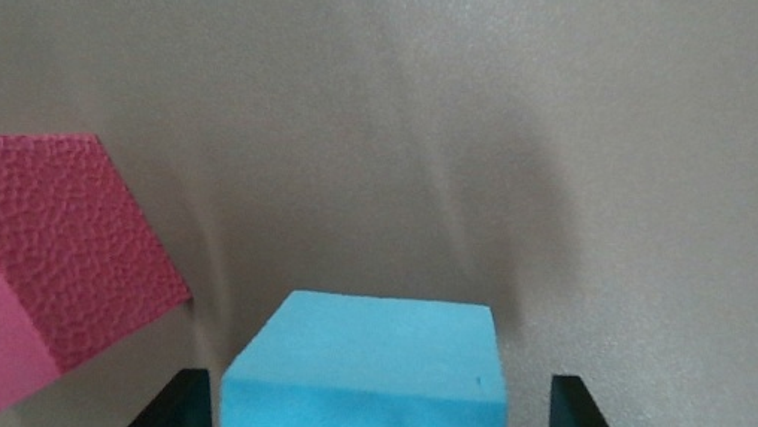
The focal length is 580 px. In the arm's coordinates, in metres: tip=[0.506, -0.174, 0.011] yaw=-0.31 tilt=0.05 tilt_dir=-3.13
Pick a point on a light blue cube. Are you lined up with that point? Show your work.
Light blue cube: pixel (369, 403)
Spot straight below the gripper: (381, 404)
Error right in the picture ≈ 0.002 m
Error up in the picture ≈ 0.022 m
Picture right, in the arm's axes = (cos(yaw), sin(yaw)) = (cos(-0.31), sin(-0.31)) = (0.952, -0.305)
Picture up, in the arm's axes = (-sin(yaw), cos(yaw)) = (0.305, 0.952)
Move = error right * picture right + error up * picture up = 0.002 * (0.952, -0.305) + 0.022 * (0.305, 0.952) = (0.009, 0.020) m
New position = tip + move = (0.506, -0.174) + (0.009, 0.020) = (0.515, -0.154) m
Distance to move = sqrt(0.009^2 + 0.020^2) = 0.022 m
Lined up (within 0.02 m)? 0.022 >= 0.02, so no
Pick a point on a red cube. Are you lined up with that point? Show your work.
Red cube: pixel (72, 238)
Spot straight below the gripper: (381, 404)
Error right in the picture ≈ -0.076 m
Error up in the picture ≈ 0.052 m
Picture right, in the arm's axes = (cos(yaw), sin(yaw)) = (cos(-0.31), sin(-0.31)) = (0.952, -0.305)
Picture up, in the arm's axes = (-sin(yaw), cos(yaw)) = (0.305, 0.952)
Move = error right * picture right + error up * picture up = -0.076 * (0.952, -0.305) + 0.052 * (0.305, 0.952) = (-0.056, 0.073) m
New position = tip + move = (0.506, -0.174) + (-0.056, 0.073) = (0.450, -0.101) m
Distance to move = sqrt((-0.056)^2 + 0.073^2) = 0.092 m
Lined up (within 0.02 m)? 0.092 >= 0.02, so no
